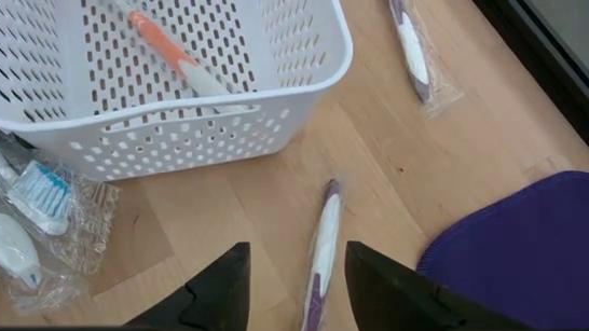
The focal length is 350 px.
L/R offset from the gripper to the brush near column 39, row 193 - left: 3 inches
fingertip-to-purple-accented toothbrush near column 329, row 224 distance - 4 inches
